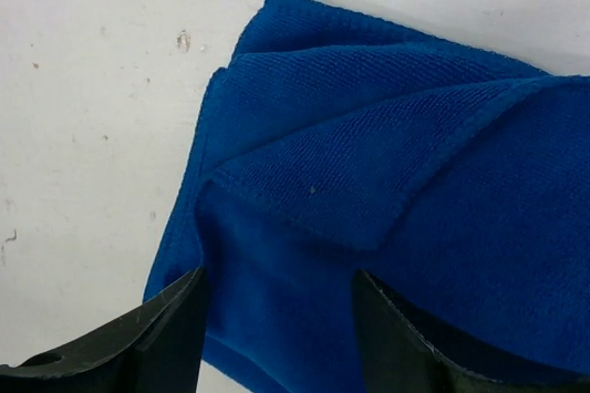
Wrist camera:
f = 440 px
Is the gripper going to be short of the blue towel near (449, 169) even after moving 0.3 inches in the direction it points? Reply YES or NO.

YES

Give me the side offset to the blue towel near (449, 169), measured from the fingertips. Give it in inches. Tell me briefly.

I'd say 2.1 inches to the right.

